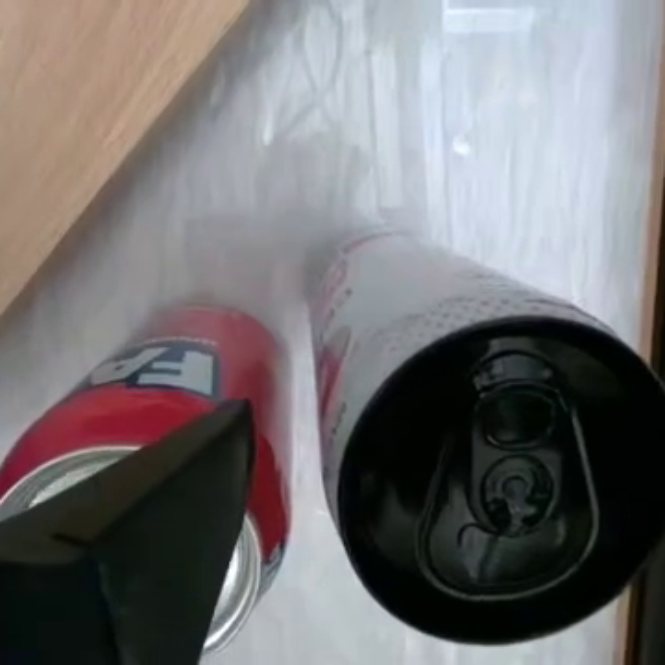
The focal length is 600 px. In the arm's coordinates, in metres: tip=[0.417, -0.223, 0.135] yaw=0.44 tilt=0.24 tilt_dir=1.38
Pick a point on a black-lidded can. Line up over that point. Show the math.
Black-lidded can: at (499, 446)
Spot straight below the gripper: (447, 433)
Offset right in the image ~ 0.004 m
Offset up in the image ~ 0.004 m
Image right, in the arm's axes = (cos(yaw), sin(yaw)) = (cos(0.44), sin(0.44)) = (0.905, 0.426)
Image up, in the arm's axes = (-sin(yaw), cos(yaw)) = (-0.426, 0.905)
Move = offset right * image right + offset up * image up = 0.004 * (0.905, 0.426) + 0.004 * (-0.426, 0.905) = (0.002, 0.005) m
Goal = tip + move = (0.417, -0.223) + (0.002, 0.005) = (0.419, -0.218) m
Distance to move = sqrt(0.002**2 + 0.005**2) = 0.005 m
Already lined up (within 0.02 m)? 0.005 < 0.02, so yes
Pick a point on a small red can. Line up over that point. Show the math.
Small red can: at (204, 357)
Spot straight below the gripper: (447, 433)
Offset right in the image ~ -0.053 m
Offset up in the image ~ 0.003 m
Image right, in the arm's axes = (cos(yaw), sin(yaw)) = (cos(0.44), sin(0.44)) = (0.905, 0.426)
Image up, in the arm's axes = (-sin(yaw), cos(yaw)) = (-0.426, 0.905)
Move = offset right * image right + offset up * image up = -0.053 * (0.905, 0.426) + 0.003 * (-0.426, 0.905) = (-0.049, -0.020) m
Goal = tip + move = (0.417, -0.223) + (-0.049, -0.020) = (0.368, -0.243) m
Distance to move = sqrt((-0.049)**2 + (-0.020)**2) = 0.053 m
Already lined up (within 0.02 m)? 0.053 >= 0.02, so no
